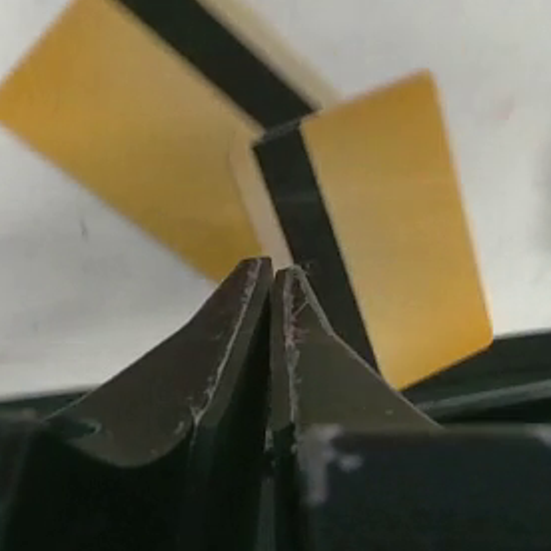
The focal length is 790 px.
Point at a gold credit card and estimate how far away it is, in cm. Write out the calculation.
Position in the image: (156, 74)
Endpoints: (102, 199), (258, 19)
Size in the image = √((258 - 102)² + (199 - 19)²) = 238 px
Real size ≈ 5.3 cm
Distance = focal length · real size / size in the image = 790 · 5.3 / 238 = 17.6 cm
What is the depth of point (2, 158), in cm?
16.7
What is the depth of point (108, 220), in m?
0.179
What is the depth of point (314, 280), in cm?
20.1
